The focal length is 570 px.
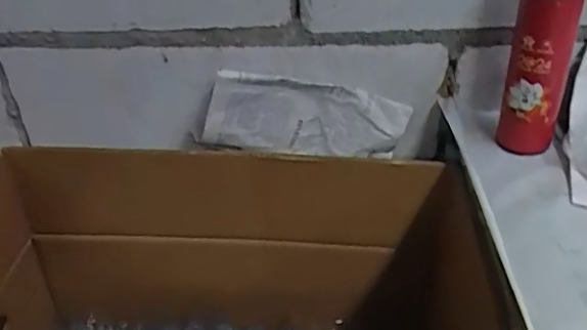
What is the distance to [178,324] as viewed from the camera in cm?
91.0

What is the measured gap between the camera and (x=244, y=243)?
2.761ft

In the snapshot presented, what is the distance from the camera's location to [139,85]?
31.60 inches

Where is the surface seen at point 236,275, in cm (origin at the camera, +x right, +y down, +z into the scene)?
(-8.7, 16.9, 87.7)

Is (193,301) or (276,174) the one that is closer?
(276,174)

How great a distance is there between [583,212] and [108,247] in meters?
0.63

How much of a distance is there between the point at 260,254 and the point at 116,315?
25.9 cm

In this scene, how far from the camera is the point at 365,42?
79.1 cm

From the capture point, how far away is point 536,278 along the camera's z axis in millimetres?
542

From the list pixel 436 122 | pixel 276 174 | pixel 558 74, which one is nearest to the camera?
pixel 558 74

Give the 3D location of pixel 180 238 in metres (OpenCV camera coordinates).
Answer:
(-0.165, 0.107, 0.836)

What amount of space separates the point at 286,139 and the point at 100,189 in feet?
0.87

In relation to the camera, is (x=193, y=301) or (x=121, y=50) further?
(x=193, y=301)

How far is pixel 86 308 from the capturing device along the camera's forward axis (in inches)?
35.46

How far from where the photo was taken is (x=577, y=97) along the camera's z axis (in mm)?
742

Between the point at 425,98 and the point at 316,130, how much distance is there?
0.18 meters

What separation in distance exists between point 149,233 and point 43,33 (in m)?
0.31

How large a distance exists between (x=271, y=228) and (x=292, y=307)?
0.16 m

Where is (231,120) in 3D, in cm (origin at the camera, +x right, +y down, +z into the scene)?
(-8.4, -6.1, 77.7)

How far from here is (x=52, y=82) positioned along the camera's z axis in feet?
2.58

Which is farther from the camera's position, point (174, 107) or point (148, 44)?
point (174, 107)

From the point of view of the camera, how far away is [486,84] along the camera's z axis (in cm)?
81.5

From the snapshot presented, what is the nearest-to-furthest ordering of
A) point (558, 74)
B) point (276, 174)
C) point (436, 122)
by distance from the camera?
point (558, 74) < point (276, 174) < point (436, 122)
